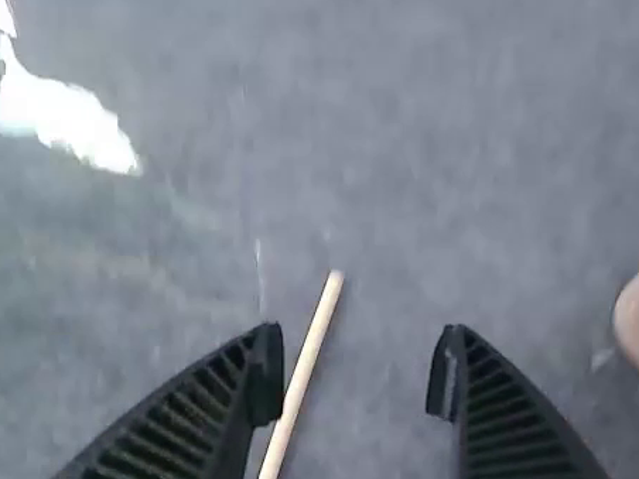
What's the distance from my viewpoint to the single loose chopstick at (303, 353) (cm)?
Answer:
Around 21.7 centimetres.
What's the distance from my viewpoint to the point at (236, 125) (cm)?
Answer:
Around 25.4 centimetres.
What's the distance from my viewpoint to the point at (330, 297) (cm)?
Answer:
Around 22.3 centimetres.
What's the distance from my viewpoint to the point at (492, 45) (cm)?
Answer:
Around 26.5 centimetres.
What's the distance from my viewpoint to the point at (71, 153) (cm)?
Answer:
Around 25.1 centimetres.
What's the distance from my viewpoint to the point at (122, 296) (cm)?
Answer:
Around 22.9 centimetres.
